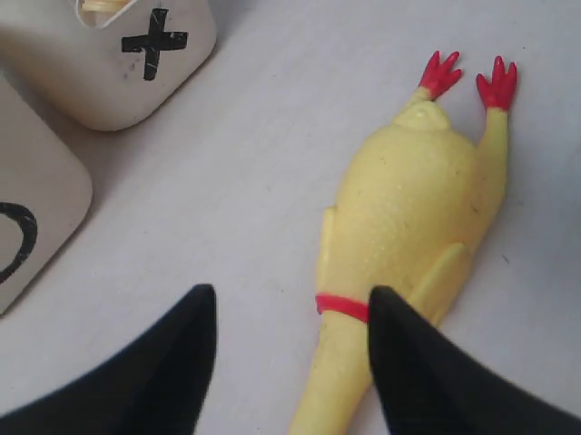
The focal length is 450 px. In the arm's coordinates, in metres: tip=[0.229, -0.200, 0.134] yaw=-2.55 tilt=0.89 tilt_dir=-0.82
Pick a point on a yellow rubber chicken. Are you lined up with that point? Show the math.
Yellow rubber chicken: pixel (420, 195)
Where the gripper would land if it went straight down: (334, 375)
Offset right in the picture: about 0.049 m
Offset up in the picture: about 0.079 m
Picture right, in the arm's axes = (cos(yaw), sin(yaw)) = (cos(-2.55), sin(-2.55)) = (-0.830, -0.558)
Picture up, in the arm's axes = (-sin(yaw), cos(yaw)) = (0.558, -0.830)
Move = offset right * picture right + offset up * picture up = 0.049 * (-0.830, -0.558) + 0.079 * (0.558, -0.830) = (0.003, -0.093) m
New position = tip + move = (0.229, -0.200) + (0.003, -0.093) = (0.232, -0.293) m
Length of the move = sqrt(0.003^2 + (-0.093)^2) = 0.093 m
Lined up (within 0.02 m)? 0.093 >= 0.02, so no
